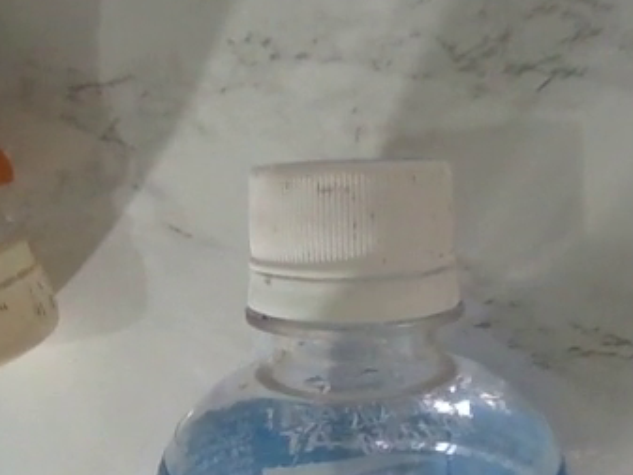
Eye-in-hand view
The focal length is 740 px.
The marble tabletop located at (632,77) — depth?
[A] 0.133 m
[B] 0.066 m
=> A
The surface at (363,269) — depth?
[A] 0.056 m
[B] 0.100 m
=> B
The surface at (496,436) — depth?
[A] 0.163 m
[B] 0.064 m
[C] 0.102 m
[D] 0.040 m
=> C
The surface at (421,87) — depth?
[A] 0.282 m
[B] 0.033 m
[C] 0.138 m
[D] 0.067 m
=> C
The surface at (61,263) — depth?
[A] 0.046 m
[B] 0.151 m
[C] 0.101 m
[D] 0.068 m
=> B
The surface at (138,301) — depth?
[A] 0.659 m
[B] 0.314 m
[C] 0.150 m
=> C
